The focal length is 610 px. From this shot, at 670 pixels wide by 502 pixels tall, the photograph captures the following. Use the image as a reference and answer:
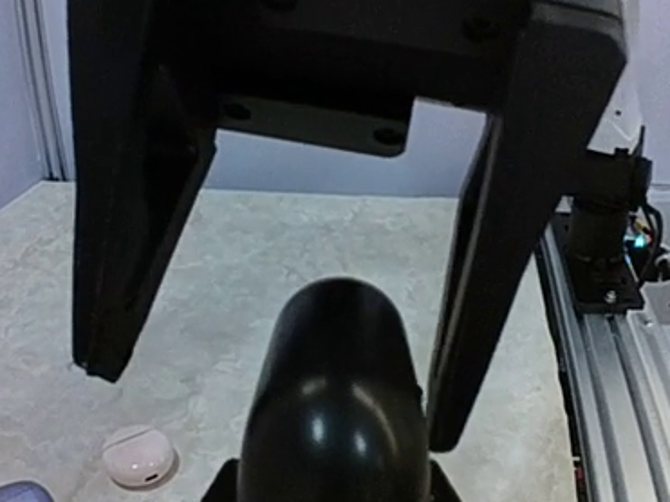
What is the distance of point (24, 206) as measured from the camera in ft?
2.58

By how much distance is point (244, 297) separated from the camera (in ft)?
1.93

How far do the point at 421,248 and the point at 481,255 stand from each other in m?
0.56

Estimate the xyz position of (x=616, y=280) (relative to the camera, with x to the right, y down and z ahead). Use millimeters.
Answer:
(271, 34, 553)

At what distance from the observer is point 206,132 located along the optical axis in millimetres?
146

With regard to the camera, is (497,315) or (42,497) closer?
(497,315)

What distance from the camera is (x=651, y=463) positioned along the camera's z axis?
0.37 m

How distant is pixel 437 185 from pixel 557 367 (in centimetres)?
39.3

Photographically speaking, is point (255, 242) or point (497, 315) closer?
point (497, 315)

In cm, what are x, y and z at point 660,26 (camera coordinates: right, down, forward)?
(41.6, -27.3, 66.7)

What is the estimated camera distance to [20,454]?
15.69 inches

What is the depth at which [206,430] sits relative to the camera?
0.43 m

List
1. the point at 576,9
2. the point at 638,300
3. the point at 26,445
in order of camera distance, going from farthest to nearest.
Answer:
the point at 638,300, the point at 26,445, the point at 576,9

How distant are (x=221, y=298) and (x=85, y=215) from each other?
0.49 meters

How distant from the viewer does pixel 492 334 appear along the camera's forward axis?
3.92 inches

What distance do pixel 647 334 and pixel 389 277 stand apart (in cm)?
25.5

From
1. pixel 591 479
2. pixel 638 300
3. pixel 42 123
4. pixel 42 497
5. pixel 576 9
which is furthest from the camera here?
pixel 42 123

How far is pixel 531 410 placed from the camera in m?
0.43

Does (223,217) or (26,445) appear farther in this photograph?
(223,217)

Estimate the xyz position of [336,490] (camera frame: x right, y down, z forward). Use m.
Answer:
(0.000, 0.029, 0.071)

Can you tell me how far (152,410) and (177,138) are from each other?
0.36 metres

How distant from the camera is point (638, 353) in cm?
47.4

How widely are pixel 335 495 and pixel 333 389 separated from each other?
0.01 m
